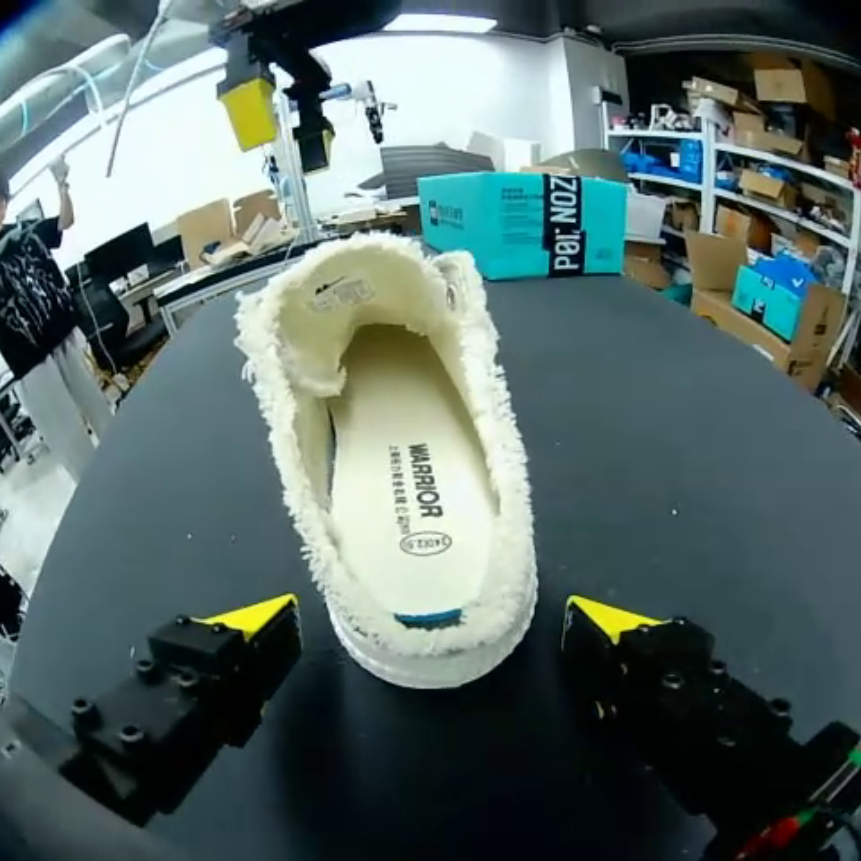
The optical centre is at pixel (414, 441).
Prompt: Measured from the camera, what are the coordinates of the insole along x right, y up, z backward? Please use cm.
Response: -0.6, -1.5, -14.3

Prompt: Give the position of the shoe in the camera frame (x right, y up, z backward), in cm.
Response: 0.7, 0.5, -15.9

